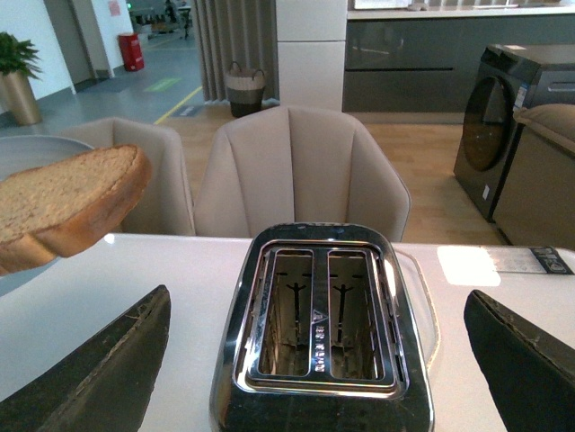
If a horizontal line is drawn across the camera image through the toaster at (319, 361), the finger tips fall above it.
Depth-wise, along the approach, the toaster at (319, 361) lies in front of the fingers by 9.5cm.
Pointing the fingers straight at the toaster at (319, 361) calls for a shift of 1.5cm right and 14.6cm down.
